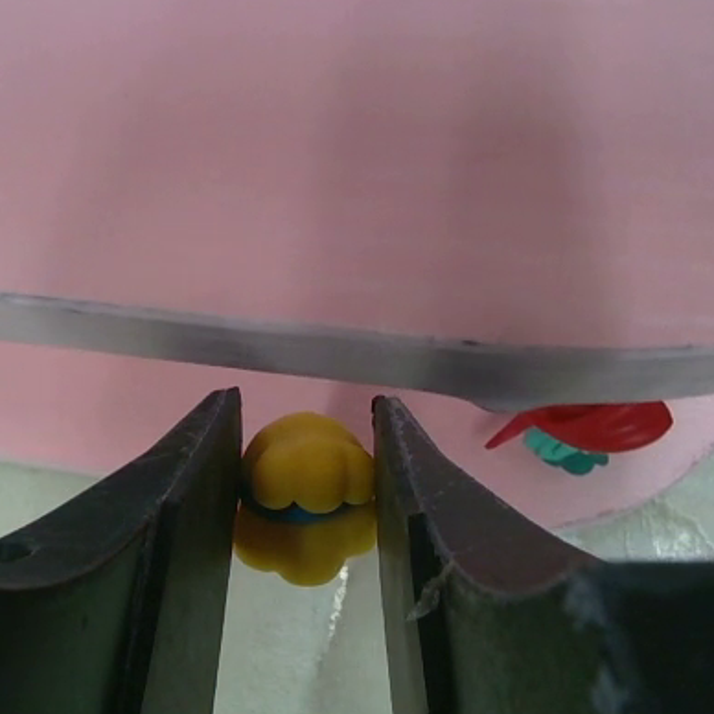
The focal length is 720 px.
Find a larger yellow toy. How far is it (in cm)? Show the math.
Position in the image: (308, 473)
Edge pixels: (304, 413), (304, 584)
Size in the image = 584 - 413 = 171 px
Physical size: about 3.1 cm
Depth = focal length * physical size / size in the image = 720 * 3.1 / 171 = 13.1 cm
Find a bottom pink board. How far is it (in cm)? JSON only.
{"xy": [63, 409], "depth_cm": 24.6}
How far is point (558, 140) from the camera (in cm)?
7.1
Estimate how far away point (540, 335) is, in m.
0.063
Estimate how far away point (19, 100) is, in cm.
8.2
